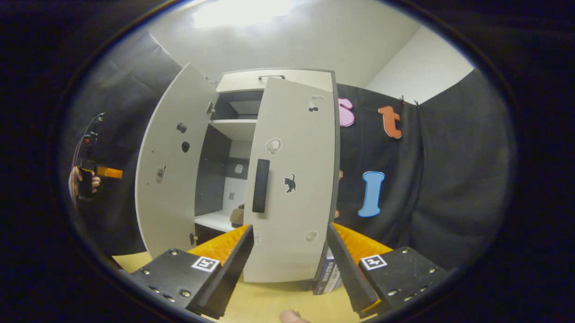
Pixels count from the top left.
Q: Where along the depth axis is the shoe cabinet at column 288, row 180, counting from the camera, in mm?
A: ~401 millimetres
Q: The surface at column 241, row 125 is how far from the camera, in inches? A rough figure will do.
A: ~22 inches
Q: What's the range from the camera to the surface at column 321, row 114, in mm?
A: ~454 millimetres
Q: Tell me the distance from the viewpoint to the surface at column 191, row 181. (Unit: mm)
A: ~449 millimetres
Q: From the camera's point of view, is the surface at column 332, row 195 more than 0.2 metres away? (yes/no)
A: yes
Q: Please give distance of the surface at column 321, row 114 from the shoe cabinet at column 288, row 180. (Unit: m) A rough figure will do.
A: ~0.26 metres
